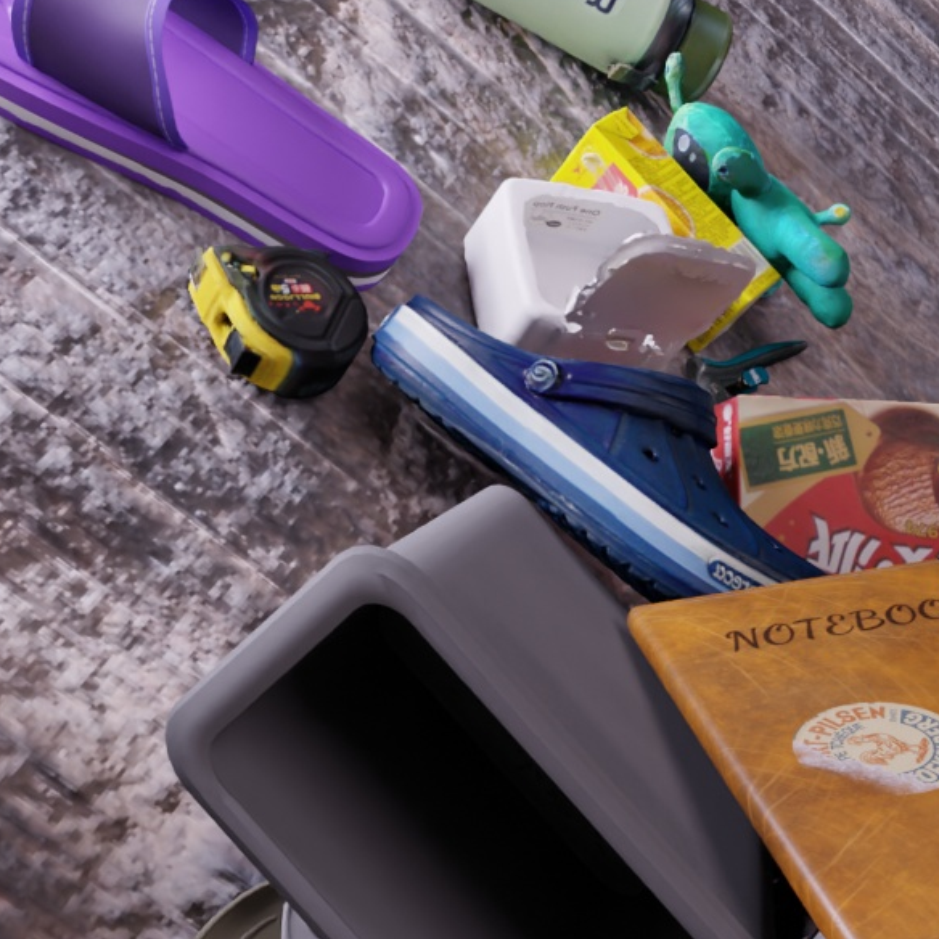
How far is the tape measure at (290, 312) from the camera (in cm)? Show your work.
Opposite edges: (195, 308), (366, 309)
True span across the line of sight: about 7.9 cm
Span in pixels = sqrt((366 - 195)^2 + (309 - 308)^2) = 171 px
Focal length: about 1480 px
Distance from the camera = focal length * true span / span in pixels = 1480 * 7.9 / 171 = 68.4 cm
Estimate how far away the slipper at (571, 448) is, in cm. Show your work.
Opposite edges: (418, 298), (764, 586)
True span across the line of sight: about 20.5 cm
Span in pixels = sqrt((764 - 418)^2 + (586 - 298)^2) = 450 px
Distance from the camera = focal length * true span / span in pixels = 1480 * 20.5 / 450 = 67.4 cm
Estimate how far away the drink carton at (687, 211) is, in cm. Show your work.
Opposite edges: (580, 138), (738, 319)
True span across the line of sight: about 13.8 cm
Span in pixels = sqrt((738 - 580)^2 + (319 - 138)^2) = 240 px
Distance from the camera = focal length * true span / span in pixels = 1480 * 13.8 / 240 = 85.1 cm
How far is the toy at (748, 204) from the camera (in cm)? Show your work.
Opposite edges: (664, 73), (847, 281)
True span across the line of sight: about 16.5 cm
Span in pixels = sqrt((847 - 664)^2 + (281 - 73)^2) = 277 px
Distance from the camera = focal length * true span / span in pixels = 1480 * 16.5 / 277 = 88.2 cm
